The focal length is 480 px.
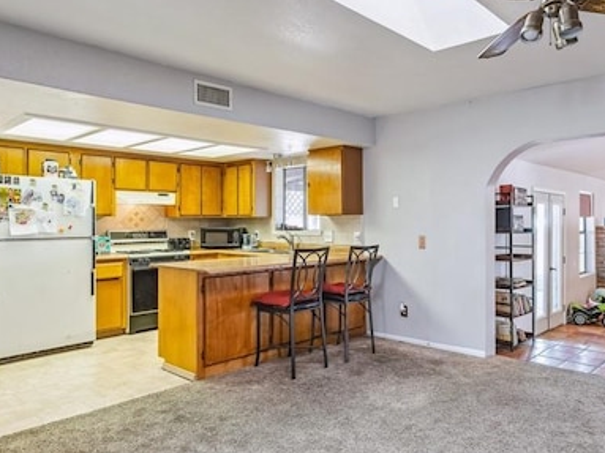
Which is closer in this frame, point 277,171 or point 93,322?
point 93,322

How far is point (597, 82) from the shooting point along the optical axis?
3546 mm

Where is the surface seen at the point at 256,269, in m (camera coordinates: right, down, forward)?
(-0.38, 0.36, 4.19)

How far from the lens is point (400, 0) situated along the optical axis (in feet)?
9.14

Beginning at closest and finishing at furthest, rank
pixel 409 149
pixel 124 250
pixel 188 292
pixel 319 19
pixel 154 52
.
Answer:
pixel 319 19
pixel 154 52
pixel 188 292
pixel 409 149
pixel 124 250

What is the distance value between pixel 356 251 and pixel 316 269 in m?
0.51

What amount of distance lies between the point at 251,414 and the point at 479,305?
233cm

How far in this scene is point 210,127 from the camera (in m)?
4.16

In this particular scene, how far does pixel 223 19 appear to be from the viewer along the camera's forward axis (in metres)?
2.68

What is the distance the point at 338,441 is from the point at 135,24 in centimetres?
263

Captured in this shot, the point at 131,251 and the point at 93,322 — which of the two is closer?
the point at 93,322

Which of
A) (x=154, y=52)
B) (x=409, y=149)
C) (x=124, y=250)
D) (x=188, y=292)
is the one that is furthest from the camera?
(x=124, y=250)

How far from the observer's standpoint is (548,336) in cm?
557

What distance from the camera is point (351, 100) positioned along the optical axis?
4.41m

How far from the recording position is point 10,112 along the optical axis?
371 centimetres

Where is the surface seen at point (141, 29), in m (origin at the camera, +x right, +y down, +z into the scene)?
(-0.92, -1.15, 2.87)

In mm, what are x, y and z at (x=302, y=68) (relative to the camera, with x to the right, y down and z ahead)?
(10, -1144, 3492)

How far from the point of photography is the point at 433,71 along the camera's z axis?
3540 millimetres

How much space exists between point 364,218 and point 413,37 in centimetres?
267

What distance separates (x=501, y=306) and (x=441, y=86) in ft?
7.87

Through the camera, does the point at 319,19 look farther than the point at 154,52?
No

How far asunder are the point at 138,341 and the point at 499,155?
13.5 ft

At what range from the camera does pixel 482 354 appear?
4.31 metres
